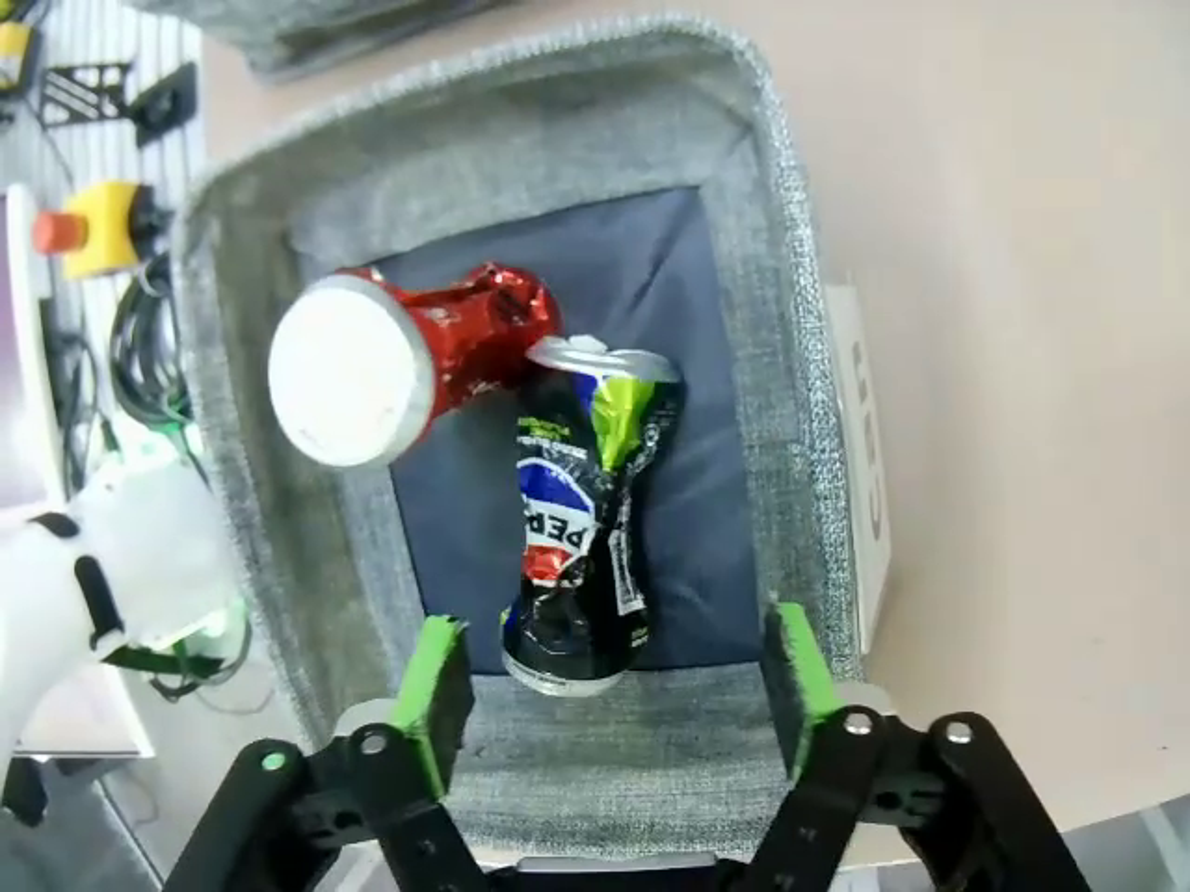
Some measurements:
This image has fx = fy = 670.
To push the dark can near 581,530 away from the red can near 400,355, should I put my hand on the right or left side of the dark can near 581,530, as seen from the camera? Answer in JSON.

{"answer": "left"}

If we cropped this photo down to only its right half, would the red can near 400,355 still be in it? Answer in JSON.

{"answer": "no"}

Which fits the blank to make this false, farther from or closer to: 'the dark can near 581,530 is ___ the camera than the red can near 400,355'? Answer in JSON.

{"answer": "closer to"}

Using a heat-style depth colormap where near is light and far is dark, would the dark can near 581,530 or the red can near 400,355 be the darker patch? Answer the dark can near 581,530 or the red can near 400,355. Answer in JSON.

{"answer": "the dark can"}

